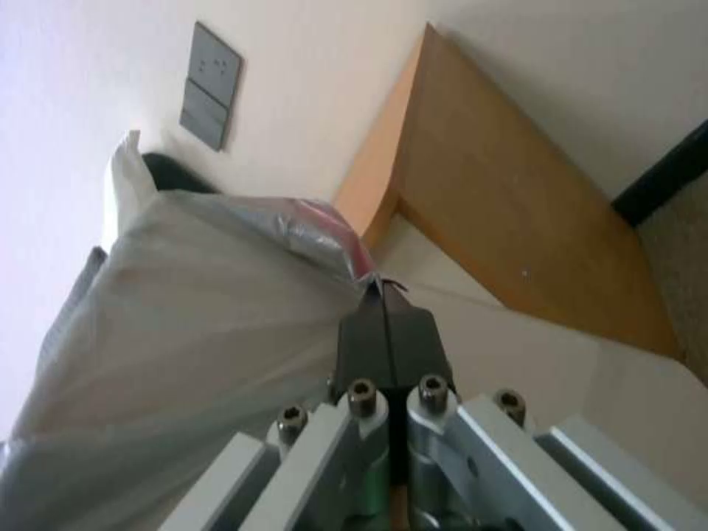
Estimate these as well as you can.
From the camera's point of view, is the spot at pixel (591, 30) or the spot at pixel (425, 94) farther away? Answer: spot at pixel (591, 30)
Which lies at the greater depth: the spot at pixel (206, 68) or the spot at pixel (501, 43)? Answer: spot at pixel (206, 68)
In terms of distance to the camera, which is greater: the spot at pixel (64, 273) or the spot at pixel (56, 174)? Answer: spot at pixel (64, 273)
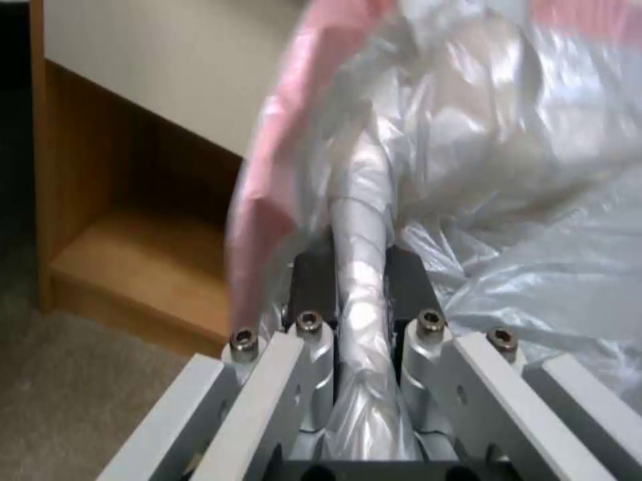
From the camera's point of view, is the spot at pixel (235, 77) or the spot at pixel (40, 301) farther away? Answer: spot at pixel (40, 301)
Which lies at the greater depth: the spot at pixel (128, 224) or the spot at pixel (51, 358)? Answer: spot at pixel (128, 224)
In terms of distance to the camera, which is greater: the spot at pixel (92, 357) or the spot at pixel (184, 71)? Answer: spot at pixel (92, 357)
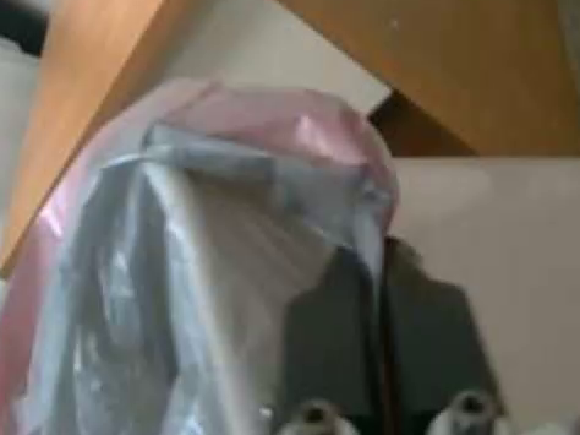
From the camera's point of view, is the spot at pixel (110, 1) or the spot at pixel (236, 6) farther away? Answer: spot at pixel (110, 1)
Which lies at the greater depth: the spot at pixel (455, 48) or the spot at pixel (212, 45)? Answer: spot at pixel (455, 48)
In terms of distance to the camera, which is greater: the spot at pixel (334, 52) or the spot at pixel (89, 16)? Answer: spot at pixel (89, 16)
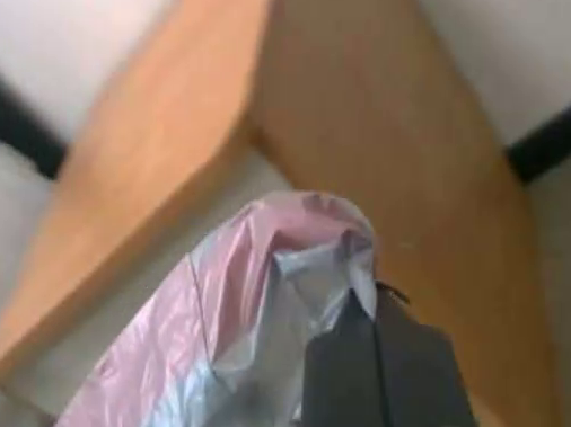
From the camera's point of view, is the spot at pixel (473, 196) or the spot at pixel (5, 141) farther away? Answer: spot at pixel (5, 141)
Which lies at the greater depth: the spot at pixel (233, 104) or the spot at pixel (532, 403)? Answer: spot at pixel (532, 403)
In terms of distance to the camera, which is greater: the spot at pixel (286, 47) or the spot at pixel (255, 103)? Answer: spot at pixel (286, 47)
